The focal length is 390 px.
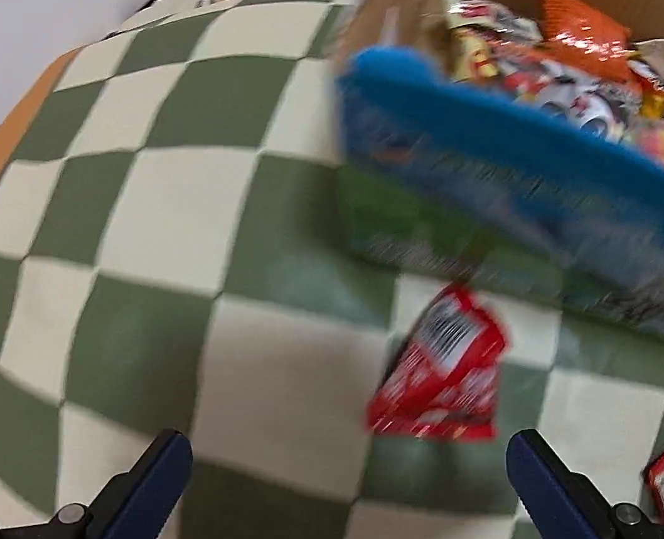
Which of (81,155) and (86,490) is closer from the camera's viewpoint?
(86,490)

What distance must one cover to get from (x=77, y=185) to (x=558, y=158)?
9.72 inches

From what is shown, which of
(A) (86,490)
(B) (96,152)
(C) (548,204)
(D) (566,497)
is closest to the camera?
(D) (566,497)

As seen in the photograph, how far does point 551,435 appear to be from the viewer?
0.463ft

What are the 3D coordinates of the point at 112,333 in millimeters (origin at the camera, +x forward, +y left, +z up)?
(168, 109, -29)

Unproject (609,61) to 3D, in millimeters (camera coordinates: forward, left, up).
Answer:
(167, -166, 136)

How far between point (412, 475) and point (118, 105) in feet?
0.917

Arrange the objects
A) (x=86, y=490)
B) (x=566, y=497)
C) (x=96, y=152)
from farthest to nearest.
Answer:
(x=96, y=152) → (x=86, y=490) → (x=566, y=497)

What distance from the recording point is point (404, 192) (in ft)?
0.348

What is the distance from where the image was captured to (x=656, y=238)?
7.7cm

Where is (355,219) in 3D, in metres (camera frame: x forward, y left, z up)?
(0.132, -0.008, 0.017)

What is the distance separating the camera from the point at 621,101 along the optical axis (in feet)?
0.402

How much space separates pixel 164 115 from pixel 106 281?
0.103 m

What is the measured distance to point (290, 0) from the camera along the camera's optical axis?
241 mm

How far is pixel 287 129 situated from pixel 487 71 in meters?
0.104

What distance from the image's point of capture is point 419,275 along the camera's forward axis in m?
0.164

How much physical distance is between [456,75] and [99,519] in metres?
0.228

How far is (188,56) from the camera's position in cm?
22.2

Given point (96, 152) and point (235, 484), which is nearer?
point (235, 484)

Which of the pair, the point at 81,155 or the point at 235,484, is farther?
the point at 81,155

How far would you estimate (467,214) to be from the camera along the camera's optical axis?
0.349ft

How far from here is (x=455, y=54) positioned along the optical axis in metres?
0.184
